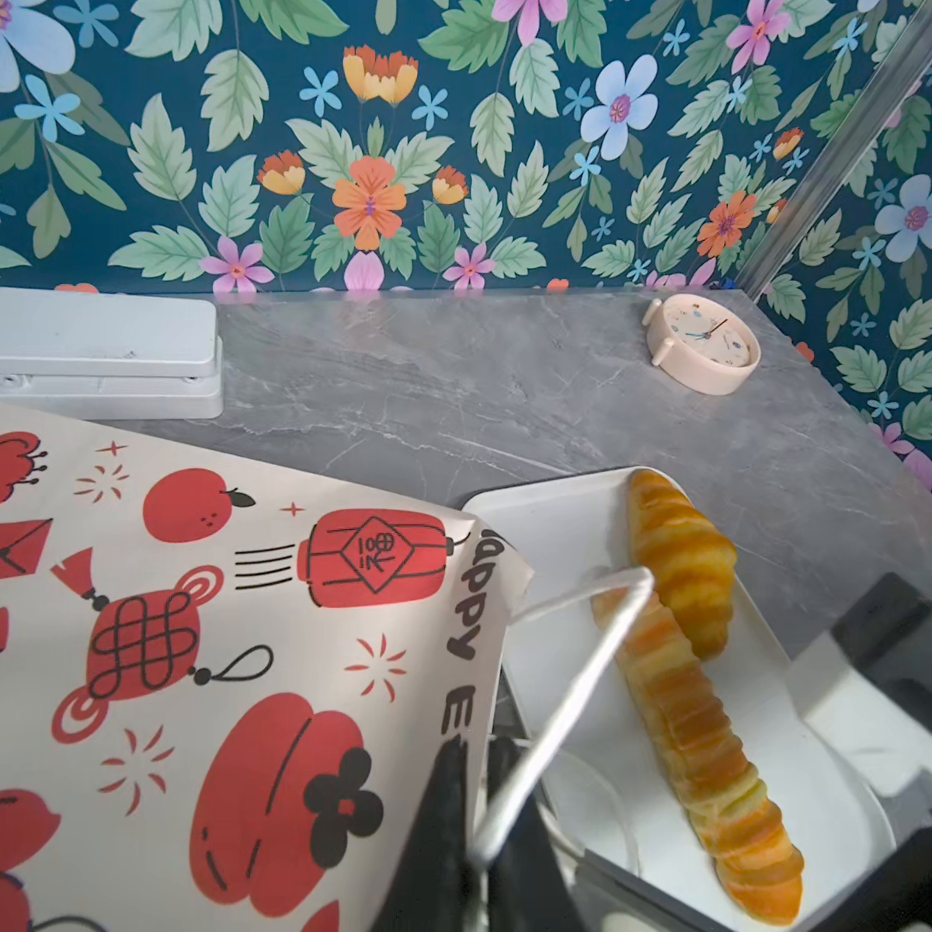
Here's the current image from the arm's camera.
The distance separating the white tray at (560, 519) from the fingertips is 339 millimetres.
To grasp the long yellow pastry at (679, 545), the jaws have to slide right.
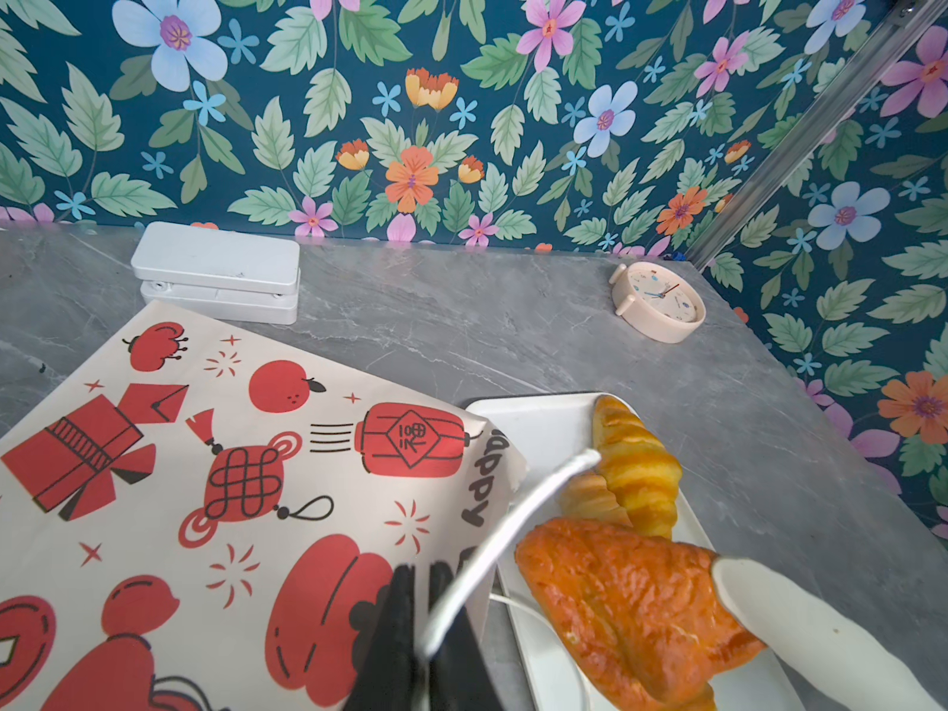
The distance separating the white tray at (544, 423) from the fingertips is 353 millimetres.
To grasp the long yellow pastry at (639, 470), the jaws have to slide right.
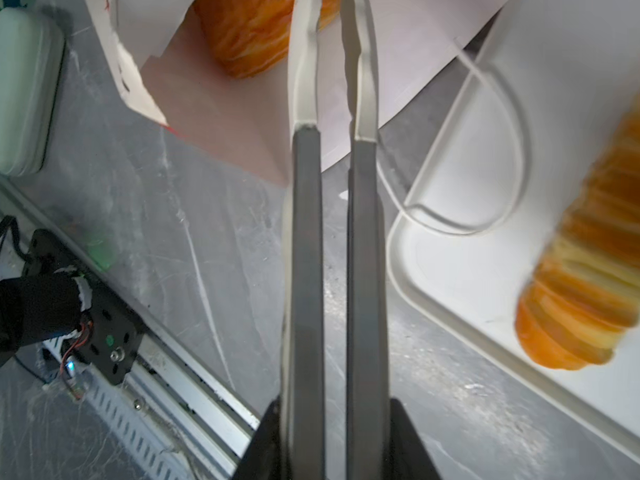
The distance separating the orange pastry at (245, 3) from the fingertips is 246 millimetres.
